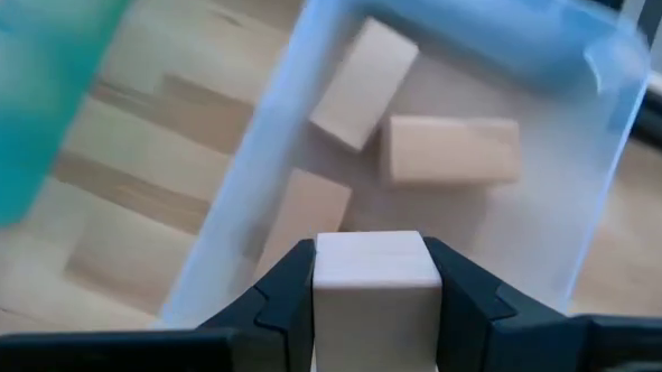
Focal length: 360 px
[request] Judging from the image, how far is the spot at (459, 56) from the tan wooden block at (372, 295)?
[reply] about 16.2 centimetres
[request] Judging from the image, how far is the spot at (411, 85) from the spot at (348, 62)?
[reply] about 4.1 centimetres
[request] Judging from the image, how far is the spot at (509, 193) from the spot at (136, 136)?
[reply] about 20.1 centimetres
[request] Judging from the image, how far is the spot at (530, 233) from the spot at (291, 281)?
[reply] about 17.0 centimetres
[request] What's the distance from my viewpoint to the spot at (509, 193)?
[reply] about 19.9 centimetres
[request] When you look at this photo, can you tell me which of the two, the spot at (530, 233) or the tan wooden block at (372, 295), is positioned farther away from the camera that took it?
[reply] the spot at (530, 233)
